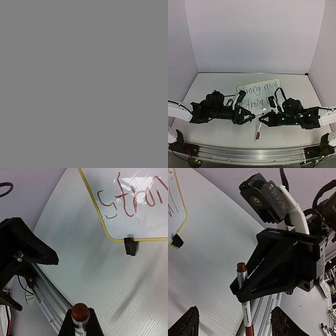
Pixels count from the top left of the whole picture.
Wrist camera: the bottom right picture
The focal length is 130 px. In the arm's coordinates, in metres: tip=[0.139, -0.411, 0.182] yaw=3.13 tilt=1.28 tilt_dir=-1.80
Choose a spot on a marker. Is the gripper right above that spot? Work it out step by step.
Marker: at (241, 281)
Where the gripper would land: (182, 328)
Error right in the picture: about 0.017 m
Error up in the picture: about 0.041 m
Picture right, in the arm's axes = (cos(yaw), sin(yaw)) = (cos(3.13), sin(3.13)) = (-1.000, 0.012)
Picture up, in the arm's axes = (-sin(yaw), cos(yaw)) = (-0.012, -1.000)
Move = error right * picture right + error up * picture up = 0.017 * (-1.000, 0.012) + 0.041 * (-0.012, -1.000) = (-0.017, -0.041) m
Target = tip + move = (0.139, -0.411) + (-0.017, -0.041) = (0.122, -0.452) m
Length of the move = sqrt((-0.017)^2 + (-0.041)^2) = 0.044 m
Lined up (within 0.02 m)? 0.044 >= 0.02, so no
